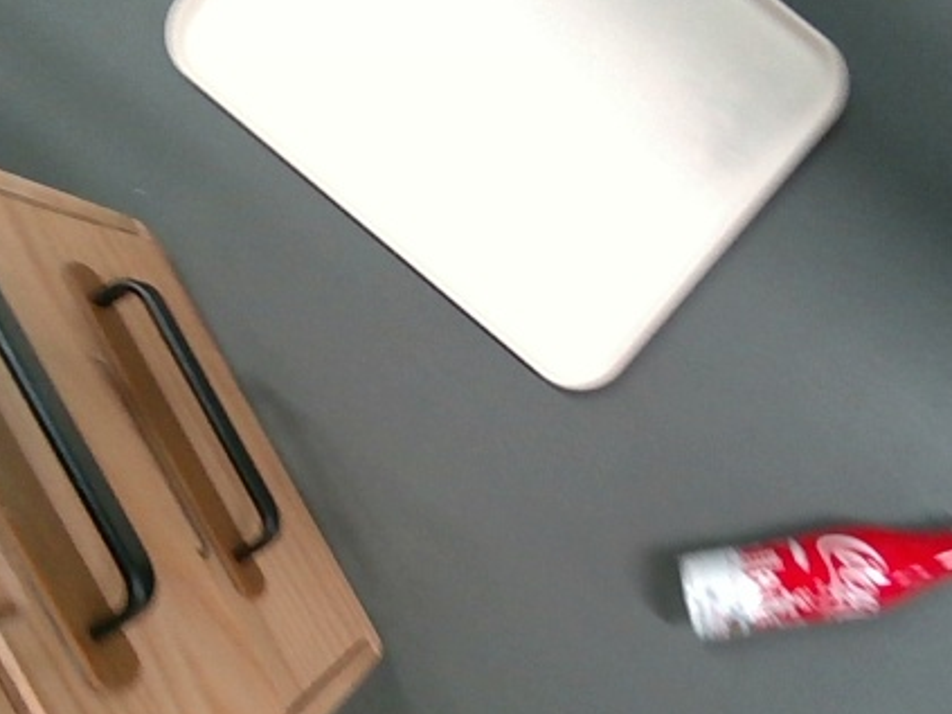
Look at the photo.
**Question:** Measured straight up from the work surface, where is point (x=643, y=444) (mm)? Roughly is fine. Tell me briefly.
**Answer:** It's 0 mm up.

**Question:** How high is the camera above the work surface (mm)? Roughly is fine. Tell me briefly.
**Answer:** It's 571 mm up.

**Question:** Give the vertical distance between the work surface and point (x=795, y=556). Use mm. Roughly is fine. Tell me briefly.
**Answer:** It's 28 mm up.

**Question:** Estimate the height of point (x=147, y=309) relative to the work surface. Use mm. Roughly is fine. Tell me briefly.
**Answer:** Its height is 112 mm.

